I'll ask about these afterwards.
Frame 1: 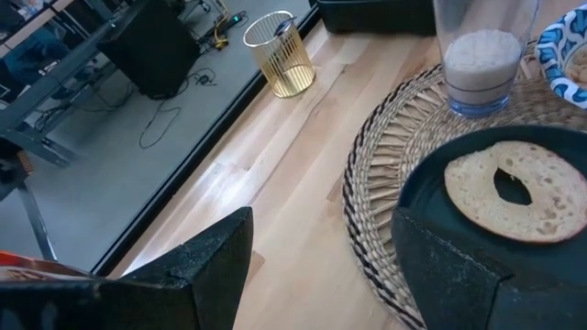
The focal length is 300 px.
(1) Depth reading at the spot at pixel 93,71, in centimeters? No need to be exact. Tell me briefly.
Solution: About 282 centimeters.
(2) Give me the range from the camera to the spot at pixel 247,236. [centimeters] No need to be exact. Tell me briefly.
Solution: 9 centimeters from the camera.
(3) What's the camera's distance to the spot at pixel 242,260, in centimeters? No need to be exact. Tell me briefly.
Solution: 9 centimeters from the camera.
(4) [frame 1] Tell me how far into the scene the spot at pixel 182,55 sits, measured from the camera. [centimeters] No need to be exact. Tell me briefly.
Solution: Looks like 245 centimeters.
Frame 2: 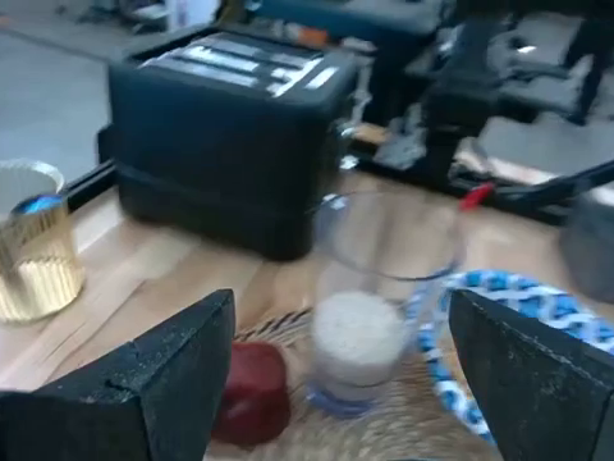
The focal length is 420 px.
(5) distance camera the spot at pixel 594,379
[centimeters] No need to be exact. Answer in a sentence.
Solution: Its depth is about 6 centimeters.
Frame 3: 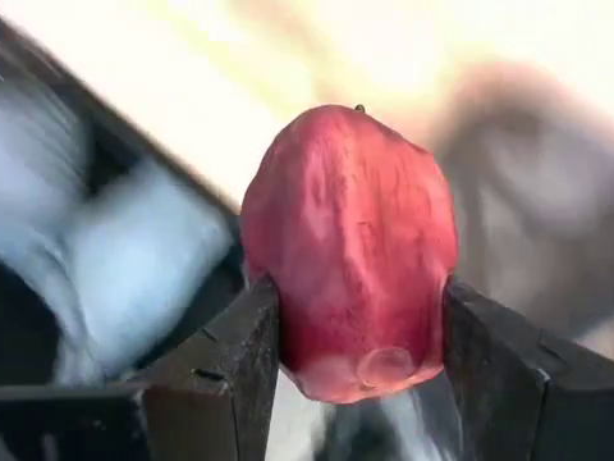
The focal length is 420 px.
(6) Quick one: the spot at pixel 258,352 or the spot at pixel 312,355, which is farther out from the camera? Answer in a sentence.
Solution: The spot at pixel 312,355 is further away.
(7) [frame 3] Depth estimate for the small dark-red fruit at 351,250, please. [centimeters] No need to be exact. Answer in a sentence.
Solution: It's about 9 centimeters away.
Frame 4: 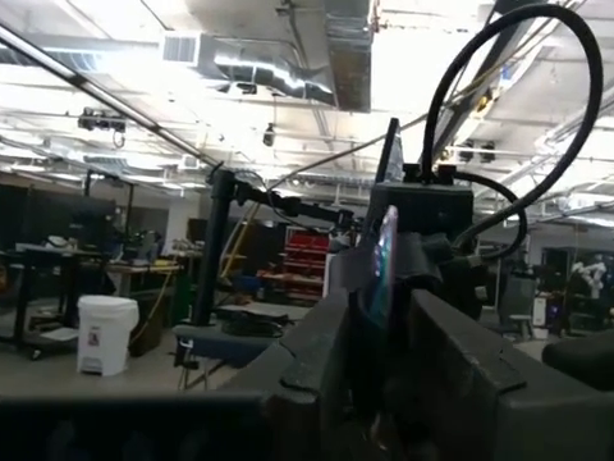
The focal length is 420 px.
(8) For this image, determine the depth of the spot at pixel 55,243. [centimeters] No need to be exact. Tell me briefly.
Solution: About 422 centimeters.
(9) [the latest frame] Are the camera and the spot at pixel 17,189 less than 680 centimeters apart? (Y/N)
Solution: Y
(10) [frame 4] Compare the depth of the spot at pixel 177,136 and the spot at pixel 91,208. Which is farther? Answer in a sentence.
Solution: The spot at pixel 177,136 is deeper.
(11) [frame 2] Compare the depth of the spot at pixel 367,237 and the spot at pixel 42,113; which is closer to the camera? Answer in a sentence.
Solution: The spot at pixel 367,237 is nearer.
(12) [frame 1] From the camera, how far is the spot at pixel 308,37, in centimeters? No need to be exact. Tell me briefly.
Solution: Depth: 56 centimeters.
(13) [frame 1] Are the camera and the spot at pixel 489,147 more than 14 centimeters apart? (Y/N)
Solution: Y
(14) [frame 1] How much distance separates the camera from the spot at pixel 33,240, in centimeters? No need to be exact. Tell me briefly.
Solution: 204 centimeters or so.
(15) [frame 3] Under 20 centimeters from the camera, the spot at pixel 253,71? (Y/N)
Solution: N
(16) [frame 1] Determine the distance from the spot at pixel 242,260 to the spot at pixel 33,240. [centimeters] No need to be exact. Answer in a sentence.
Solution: I'd say 271 centimeters.
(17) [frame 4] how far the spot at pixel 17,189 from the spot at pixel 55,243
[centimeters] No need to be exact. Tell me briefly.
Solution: ~78 centimeters
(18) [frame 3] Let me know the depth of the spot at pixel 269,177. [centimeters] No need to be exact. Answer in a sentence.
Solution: I'd estimate 11 centimeters.
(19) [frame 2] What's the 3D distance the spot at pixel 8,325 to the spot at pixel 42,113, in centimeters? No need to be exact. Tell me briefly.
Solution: Approximately 257 centimeters.
